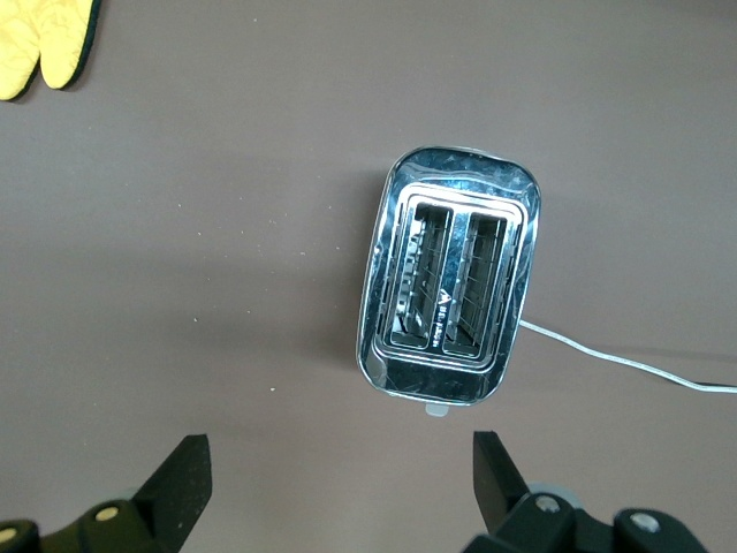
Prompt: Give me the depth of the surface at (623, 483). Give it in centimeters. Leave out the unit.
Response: 64

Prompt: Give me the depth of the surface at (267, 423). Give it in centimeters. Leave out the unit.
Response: 62

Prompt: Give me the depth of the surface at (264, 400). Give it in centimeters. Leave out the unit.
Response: 62

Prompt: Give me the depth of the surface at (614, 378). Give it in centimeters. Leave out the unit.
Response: 62

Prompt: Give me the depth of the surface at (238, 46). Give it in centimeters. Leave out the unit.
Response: 57

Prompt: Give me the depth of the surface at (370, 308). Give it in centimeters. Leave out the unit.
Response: 43

